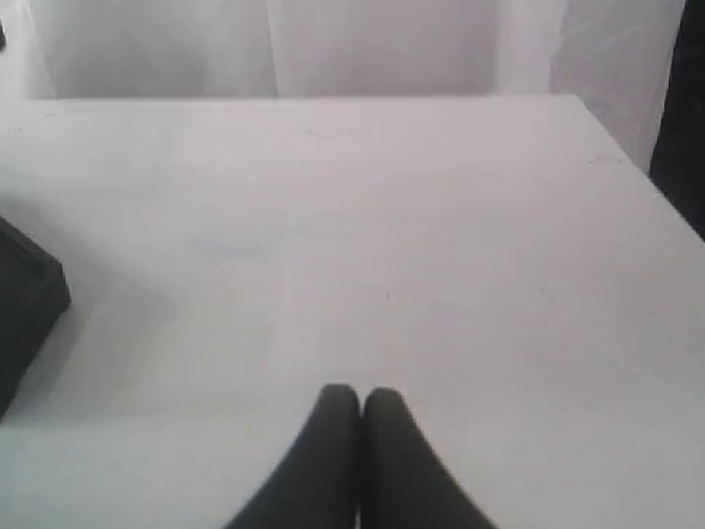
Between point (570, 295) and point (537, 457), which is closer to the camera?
point (537, 457)

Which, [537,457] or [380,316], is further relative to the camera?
[380,316]

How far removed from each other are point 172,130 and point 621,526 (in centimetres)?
52.5

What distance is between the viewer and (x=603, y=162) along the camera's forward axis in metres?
0.61

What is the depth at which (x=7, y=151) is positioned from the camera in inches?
25.47

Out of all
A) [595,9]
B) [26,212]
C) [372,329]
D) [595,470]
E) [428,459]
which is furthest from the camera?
[595,9]

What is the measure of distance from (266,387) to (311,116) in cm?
38.1

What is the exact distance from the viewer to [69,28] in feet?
2.40

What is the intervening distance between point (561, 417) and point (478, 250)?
15.8 centimetres

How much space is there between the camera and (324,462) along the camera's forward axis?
0.09 m

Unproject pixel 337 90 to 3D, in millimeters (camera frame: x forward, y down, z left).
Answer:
(761, -186, 15)

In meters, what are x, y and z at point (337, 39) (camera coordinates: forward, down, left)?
(0.729, -0.230, 0.015)

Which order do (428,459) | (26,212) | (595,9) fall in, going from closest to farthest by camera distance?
(428,459), (26,212), (595,9)

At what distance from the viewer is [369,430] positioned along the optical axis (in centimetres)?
9.8

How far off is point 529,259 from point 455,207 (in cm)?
8.5

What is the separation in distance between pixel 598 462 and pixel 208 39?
57.3cm

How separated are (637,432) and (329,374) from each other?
0.522 feet

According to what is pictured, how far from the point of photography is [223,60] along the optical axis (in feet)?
2.44

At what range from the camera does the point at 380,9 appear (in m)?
0.71

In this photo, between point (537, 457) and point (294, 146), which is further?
point (294, 146)

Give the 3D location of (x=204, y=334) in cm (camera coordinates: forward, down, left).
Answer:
(42.4, 4.1, 8.7)

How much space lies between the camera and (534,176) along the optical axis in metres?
0.59

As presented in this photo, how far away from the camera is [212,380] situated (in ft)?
1.29
